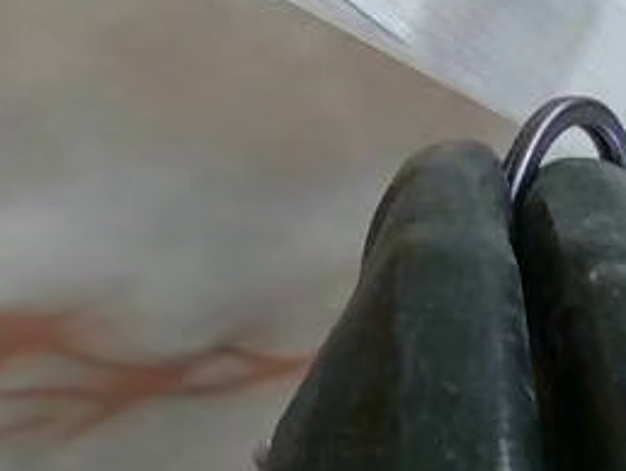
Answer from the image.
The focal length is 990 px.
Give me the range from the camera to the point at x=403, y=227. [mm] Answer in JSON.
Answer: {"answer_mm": 78}
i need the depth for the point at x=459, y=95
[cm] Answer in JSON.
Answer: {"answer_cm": 13.4}
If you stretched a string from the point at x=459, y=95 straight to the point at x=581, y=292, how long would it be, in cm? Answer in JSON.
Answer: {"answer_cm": 7.1}
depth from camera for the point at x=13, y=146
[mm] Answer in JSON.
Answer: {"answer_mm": 115}
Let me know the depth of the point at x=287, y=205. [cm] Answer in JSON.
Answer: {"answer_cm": 13.2}
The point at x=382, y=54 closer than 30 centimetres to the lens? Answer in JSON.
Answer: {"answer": true}
